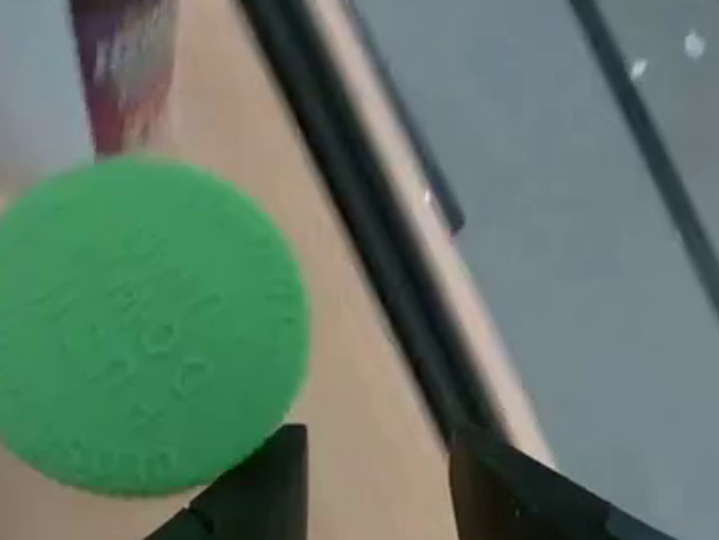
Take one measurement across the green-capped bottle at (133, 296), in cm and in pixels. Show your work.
Real span: about 4.3 cm
Edges: (133, 157), (133, 494)
Span in pixels = 494 - 157 = 337 px
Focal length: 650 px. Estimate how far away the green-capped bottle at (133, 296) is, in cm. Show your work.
Distance = focal length * real span / span in pixels = 650 * 4.3 / 337 = 8.3 cm
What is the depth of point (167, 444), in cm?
8.1
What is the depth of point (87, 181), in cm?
8.2
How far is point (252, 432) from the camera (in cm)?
8.4
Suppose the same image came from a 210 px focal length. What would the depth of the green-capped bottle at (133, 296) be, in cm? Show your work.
Distance = focal length * real span / span in pixels = 210 * 4.3 / 337 = 2.7 cm
